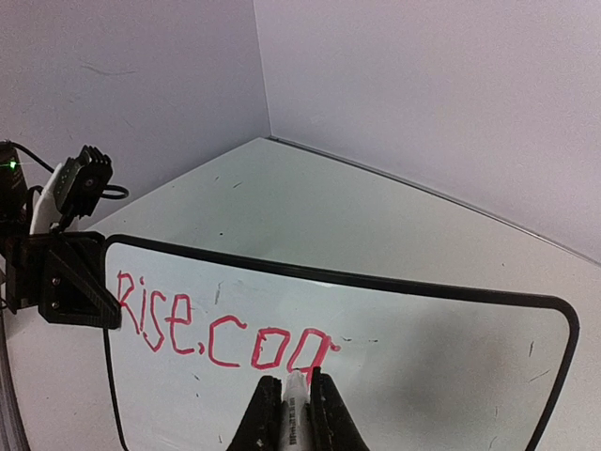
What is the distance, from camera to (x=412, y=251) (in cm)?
43.1

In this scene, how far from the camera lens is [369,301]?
145 millimetres

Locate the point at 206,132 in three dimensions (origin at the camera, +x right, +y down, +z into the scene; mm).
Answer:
(-201, -214, 708)

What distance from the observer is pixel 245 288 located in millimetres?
166

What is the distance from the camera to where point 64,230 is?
228 mm

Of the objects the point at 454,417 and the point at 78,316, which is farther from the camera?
the point at 78,316

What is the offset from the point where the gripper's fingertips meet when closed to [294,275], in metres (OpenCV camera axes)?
(-0.002, -0.027, 0.063)

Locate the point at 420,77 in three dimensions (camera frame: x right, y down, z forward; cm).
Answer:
(21.5, -25.1, 48.3)

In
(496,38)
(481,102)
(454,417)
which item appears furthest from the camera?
(481,102)

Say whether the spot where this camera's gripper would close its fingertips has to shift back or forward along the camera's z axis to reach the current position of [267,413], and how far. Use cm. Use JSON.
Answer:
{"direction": "back", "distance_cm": 2.5}

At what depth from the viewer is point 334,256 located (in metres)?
0.441

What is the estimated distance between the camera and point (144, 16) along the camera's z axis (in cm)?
49.4

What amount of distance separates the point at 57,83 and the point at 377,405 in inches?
25.60

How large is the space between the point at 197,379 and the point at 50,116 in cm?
55.3

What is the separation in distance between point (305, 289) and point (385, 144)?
1.706 feet

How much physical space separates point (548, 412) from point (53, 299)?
0.335m

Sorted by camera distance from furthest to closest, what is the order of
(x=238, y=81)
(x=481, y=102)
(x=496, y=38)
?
(x=238, y=81), (x=481, y=102), (x=496, y=38)

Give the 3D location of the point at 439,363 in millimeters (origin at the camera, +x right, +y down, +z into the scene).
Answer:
(69, 65, 134)

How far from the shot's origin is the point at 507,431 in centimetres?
11.9

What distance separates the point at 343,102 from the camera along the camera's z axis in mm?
628

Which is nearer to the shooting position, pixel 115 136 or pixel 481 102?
pixel 481 102

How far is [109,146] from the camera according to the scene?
0.558m

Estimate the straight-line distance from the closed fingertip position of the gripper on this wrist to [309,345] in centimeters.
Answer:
6.2

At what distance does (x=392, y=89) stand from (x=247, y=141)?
402 mm

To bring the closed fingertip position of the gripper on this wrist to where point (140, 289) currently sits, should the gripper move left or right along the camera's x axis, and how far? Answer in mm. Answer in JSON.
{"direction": "left", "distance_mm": 102}

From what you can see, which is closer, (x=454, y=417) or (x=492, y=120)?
(x=454, y=417)

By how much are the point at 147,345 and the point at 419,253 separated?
362mm
